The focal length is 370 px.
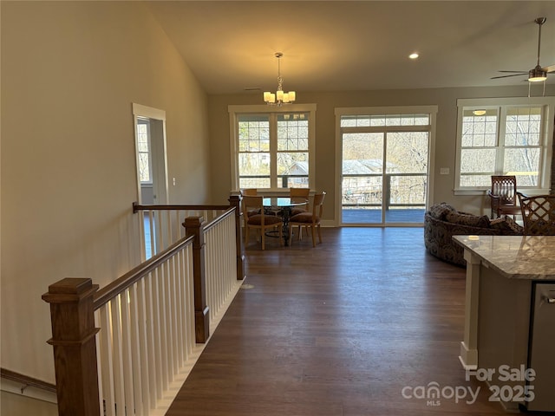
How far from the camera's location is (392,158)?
7457mm

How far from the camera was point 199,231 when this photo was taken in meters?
2.79

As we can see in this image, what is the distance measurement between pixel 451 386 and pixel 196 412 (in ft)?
5.14

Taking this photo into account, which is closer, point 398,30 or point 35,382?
point 35,382

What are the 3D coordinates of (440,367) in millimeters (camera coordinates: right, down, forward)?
(1110, 1087, 2508)

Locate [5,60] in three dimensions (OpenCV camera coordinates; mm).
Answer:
(-1895, -1031, 2574)

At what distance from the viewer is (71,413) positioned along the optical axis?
1382 mm

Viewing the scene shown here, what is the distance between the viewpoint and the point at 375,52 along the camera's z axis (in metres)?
5.80

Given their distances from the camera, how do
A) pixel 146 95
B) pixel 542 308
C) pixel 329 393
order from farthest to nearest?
pixel 146 95 > pixel 329 393 > pixel 542 308

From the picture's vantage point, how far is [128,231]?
4285 mm

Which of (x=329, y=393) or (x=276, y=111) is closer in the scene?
(x=329, y=393)

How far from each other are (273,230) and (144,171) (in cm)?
339

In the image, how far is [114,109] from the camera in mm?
4031

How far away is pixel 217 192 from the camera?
7.85 m

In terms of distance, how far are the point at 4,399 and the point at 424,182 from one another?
7.18 meters

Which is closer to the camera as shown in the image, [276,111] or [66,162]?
[66,162]

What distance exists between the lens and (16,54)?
2.67 m

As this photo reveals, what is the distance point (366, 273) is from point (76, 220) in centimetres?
325

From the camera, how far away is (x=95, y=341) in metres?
1.45

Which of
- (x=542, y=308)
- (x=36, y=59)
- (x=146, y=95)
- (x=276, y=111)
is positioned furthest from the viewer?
(x=276, y=111)

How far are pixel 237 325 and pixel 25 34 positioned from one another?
2.82m

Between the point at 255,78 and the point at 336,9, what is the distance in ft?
7.89

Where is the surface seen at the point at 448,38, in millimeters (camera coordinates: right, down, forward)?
(2480, -2455, 5348)
